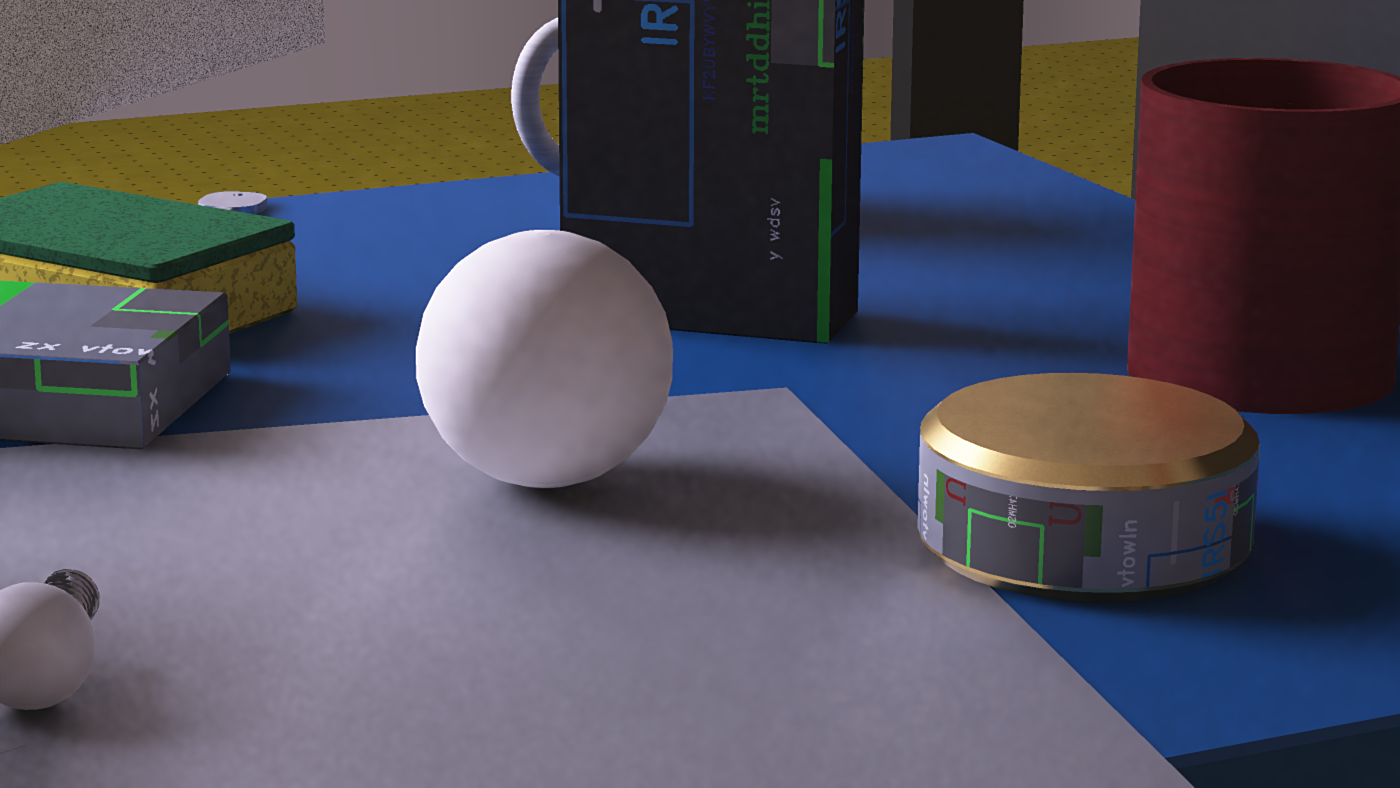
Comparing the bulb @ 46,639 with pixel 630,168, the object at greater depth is pixel 630,168.
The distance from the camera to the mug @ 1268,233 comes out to 0.859m.
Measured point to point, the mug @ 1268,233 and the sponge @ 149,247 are 0.343m apart.
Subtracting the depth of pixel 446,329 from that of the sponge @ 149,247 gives 0.154m.
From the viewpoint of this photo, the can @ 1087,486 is 0.716m away.
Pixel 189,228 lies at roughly 0.957m from the camera.
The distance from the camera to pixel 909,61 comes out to 2.541m.
